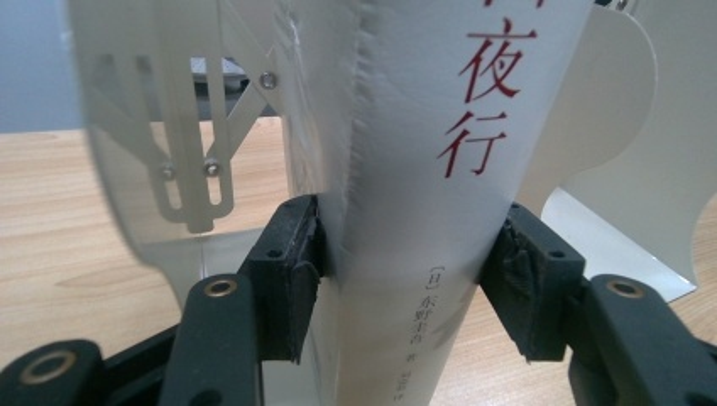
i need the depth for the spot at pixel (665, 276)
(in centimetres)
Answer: About 25.5 centimetres.
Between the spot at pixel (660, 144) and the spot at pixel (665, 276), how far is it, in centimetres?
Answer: About 9.3 centimetres.
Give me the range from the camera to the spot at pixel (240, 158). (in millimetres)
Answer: About 315 millimetres.
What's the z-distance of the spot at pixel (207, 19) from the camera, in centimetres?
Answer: About 16.5 centimetres.
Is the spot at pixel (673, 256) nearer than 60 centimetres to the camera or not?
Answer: Yep.
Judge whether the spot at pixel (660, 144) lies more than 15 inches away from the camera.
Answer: Nope.
